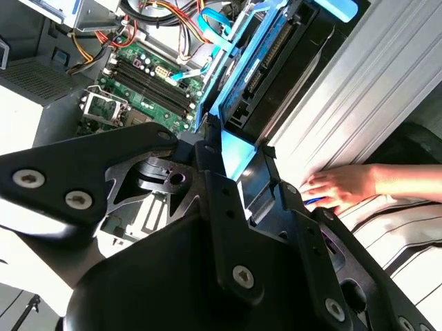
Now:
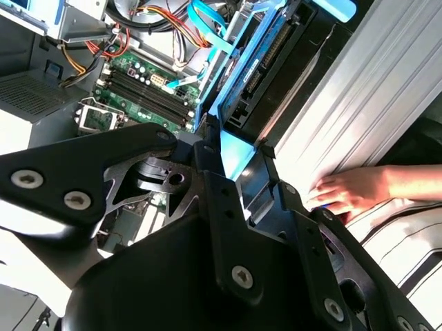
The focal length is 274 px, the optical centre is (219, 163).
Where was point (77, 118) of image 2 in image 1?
[82, 105]
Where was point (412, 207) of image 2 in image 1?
[395, 206]
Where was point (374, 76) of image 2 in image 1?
[366, 79]
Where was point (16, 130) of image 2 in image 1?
[27, 113]
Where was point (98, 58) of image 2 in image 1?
[105, 48]
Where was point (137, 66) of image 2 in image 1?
[142, 57]
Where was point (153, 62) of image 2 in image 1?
[158, 54]
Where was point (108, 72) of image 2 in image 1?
[115, 61]
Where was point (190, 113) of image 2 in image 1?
[191, 105]
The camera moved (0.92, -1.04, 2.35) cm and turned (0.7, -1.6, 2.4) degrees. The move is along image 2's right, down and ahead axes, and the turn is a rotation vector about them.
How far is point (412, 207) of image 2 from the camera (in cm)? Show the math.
Match in image 1: (395, 206)
Lens distortion: small
Without the rotation = (395, 206) rotated by (-0.7, 1.6, -2.4) degrees = (408, 203)
Parallax in x = 408 − 412 = -4 px, too small to triangulate
Estimated depth ≈ 46.2 cm
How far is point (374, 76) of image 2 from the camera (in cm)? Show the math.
Match in image 1: (366, 79)
Lens distortion: small
Without the rotation = (366, 79) rotated by (-0.7, 1.6, -2.4) degrees = (372, 75)
Parallax in x = 372 − 374 = -2 px, too small to triangulate
Estimated depth ≈ 43.7 cm
